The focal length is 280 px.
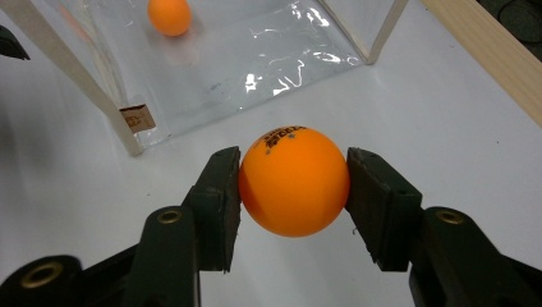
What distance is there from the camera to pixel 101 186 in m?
0.221

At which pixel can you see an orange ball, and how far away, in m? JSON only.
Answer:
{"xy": [294, 181], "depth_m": 0.072}

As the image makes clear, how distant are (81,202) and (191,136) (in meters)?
0.099

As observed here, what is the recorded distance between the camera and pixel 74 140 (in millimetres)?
235

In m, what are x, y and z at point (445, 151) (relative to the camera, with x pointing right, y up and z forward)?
(0.158, 0.002, 0.248)

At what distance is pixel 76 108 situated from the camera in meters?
0.247

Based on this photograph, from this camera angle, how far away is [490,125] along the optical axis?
0.261m

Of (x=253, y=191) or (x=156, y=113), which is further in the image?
(x=156, y=113)

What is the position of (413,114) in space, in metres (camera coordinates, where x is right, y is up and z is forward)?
(0.136, 0.038, 0.262)

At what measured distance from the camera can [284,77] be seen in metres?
0.271

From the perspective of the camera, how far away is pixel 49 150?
0.230m

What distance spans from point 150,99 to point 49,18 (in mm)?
135

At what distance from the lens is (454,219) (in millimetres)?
65

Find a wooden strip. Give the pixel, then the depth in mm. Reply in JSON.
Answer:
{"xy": [491, 58], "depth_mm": 320}

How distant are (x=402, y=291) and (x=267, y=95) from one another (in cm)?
19.4

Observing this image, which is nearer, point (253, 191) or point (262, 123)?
point (253, 191)

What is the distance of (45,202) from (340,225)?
9.08 inches

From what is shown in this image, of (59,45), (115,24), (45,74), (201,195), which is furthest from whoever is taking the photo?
(115,24)

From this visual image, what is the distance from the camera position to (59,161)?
8.94 inches
